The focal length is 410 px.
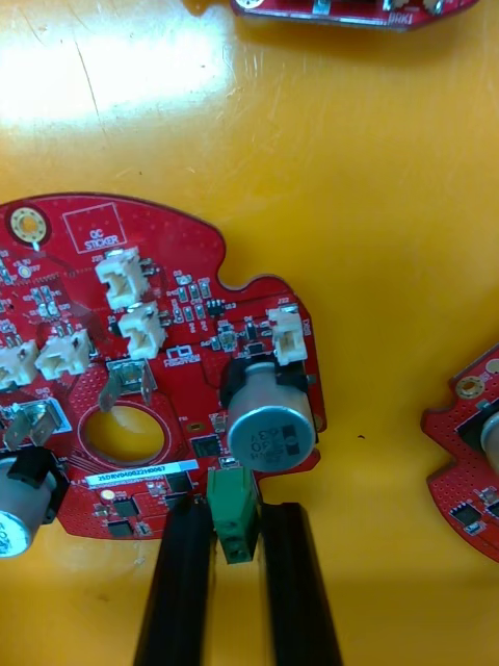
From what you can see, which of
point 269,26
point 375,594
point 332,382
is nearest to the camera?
point 269,26

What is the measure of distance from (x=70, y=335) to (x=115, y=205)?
27 millimetres

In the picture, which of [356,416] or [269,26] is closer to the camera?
[269,26]

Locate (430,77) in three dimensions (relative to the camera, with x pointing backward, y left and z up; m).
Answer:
(-0.075, -0.036, 0.046)

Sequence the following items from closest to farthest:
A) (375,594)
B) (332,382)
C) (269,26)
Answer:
(269,26) → (332,382) → (375,594)

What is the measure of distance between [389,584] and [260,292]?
3.87 inches

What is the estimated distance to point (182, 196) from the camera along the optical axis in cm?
8.3

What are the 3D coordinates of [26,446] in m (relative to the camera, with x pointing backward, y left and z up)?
(-0.094, 0.050, -0.029)

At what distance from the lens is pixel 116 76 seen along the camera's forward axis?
0.251ft

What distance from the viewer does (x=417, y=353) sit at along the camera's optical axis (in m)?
0.093

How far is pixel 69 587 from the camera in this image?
120mm

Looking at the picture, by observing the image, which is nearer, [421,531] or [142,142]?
[142,142]

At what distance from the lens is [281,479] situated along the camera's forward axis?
10.6cm

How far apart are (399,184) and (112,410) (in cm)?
8.0

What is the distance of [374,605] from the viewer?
0.120 meters

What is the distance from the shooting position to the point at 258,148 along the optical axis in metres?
0.080

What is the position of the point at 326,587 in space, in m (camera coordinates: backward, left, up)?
(-0.118, -0.025, -0.077)

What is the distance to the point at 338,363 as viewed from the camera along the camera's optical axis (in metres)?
0.094

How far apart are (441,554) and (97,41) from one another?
148 millimetres

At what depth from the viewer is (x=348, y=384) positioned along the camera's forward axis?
0.314 feet

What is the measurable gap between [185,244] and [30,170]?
0.039 m

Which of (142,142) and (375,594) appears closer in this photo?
(142,142)

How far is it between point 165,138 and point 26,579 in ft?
0.420
